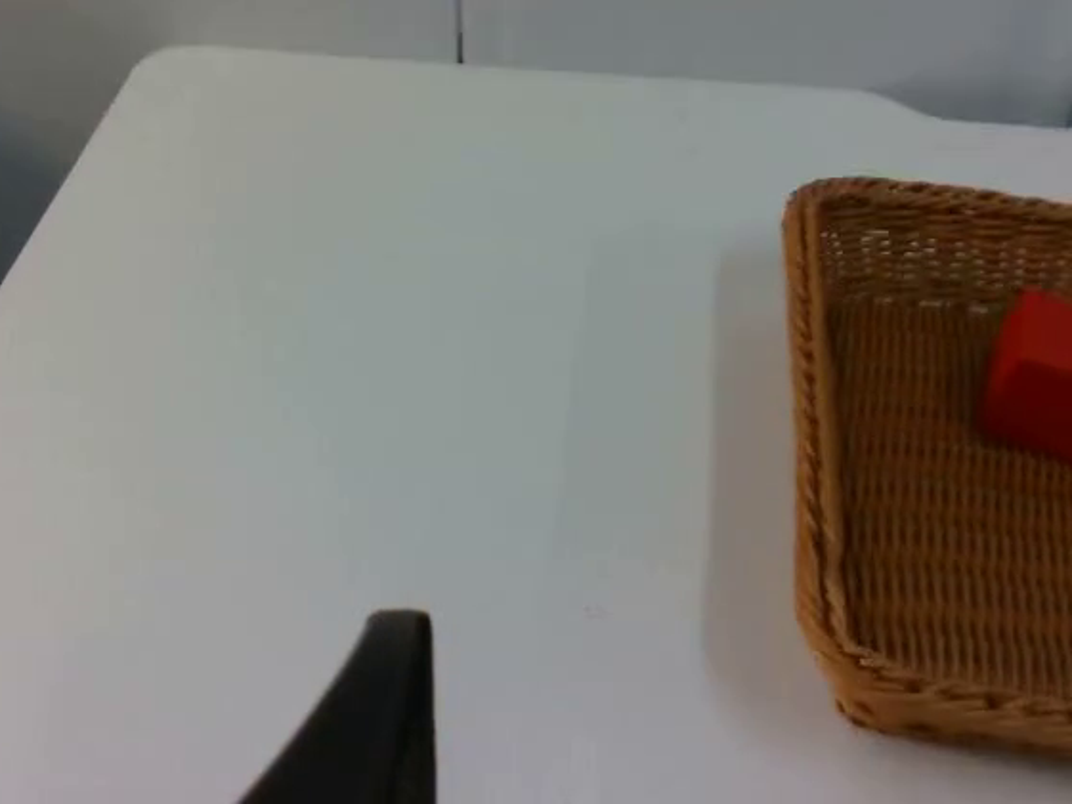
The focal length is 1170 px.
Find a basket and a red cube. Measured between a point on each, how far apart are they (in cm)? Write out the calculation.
Basket: pixel (814, 442), depth ≈ 46.4 cm
Red cube: pixel (1034, 375), depth ≈ 49.7 cm
Offset across the image ≈ 10.4 cm
Depth offset = 49.7 - 46.4 = 3.3 cm
Distance = √(offset across the image² + depth offset²) = √(10.4² + 3.3²) = 10.9 cm
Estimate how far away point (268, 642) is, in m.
0.459
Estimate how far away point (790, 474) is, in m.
0.530
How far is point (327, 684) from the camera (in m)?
0.447
